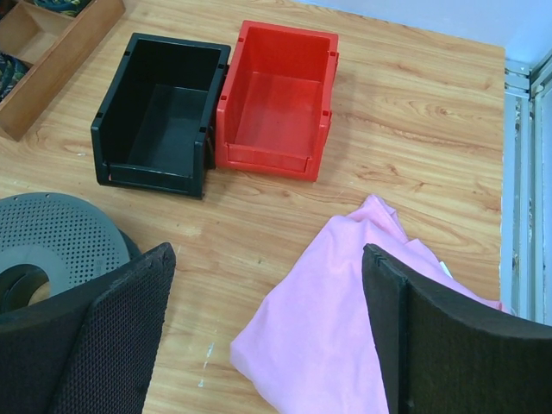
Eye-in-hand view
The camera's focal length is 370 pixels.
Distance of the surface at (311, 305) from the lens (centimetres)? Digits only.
37.0
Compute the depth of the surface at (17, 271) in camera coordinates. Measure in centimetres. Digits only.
35.0
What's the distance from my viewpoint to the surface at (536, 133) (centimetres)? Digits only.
53.6
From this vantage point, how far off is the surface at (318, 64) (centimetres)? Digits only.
48.7
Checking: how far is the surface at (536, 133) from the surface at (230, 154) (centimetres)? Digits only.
45.3
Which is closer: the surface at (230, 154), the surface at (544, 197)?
surface at (230, 154)
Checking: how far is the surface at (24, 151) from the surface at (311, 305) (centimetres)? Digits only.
39.9
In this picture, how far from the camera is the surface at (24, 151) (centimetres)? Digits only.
46.5
